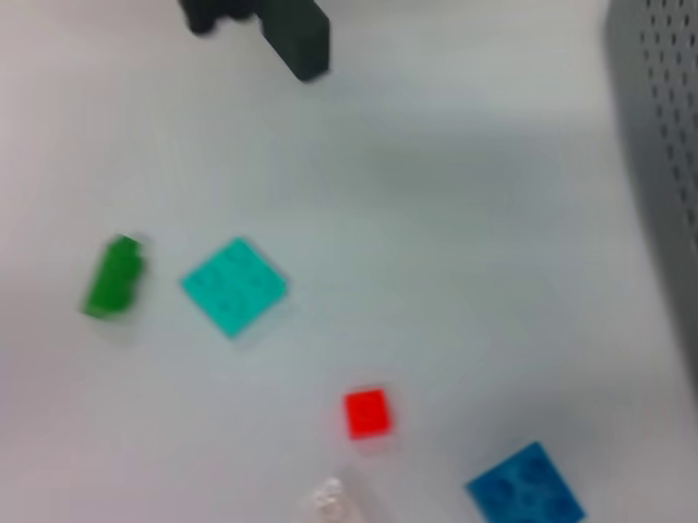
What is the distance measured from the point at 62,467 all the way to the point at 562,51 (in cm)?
29.5

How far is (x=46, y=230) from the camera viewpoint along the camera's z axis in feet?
0.927

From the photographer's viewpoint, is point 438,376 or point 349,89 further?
point 349,89

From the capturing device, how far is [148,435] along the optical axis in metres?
0.248

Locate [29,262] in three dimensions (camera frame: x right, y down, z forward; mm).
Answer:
(-135, -1, 276)

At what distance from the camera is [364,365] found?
0.866ft

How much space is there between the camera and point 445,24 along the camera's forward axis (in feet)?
1.126

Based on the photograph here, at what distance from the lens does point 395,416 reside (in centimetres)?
25.6

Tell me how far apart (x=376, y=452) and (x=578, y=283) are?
0.113 meters

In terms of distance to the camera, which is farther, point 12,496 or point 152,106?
point 152,106

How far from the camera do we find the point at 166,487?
0.787 ft

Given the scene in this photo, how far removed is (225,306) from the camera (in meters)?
0.265

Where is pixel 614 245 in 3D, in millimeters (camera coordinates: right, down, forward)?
(114, -9, 293)

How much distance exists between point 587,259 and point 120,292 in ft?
0.643

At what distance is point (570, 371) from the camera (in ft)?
0.878

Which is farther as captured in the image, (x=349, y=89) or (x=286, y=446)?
(x=349, y=89)

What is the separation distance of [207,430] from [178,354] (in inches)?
1.30

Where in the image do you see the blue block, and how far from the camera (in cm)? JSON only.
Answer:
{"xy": [524, 497], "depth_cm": 23.8}
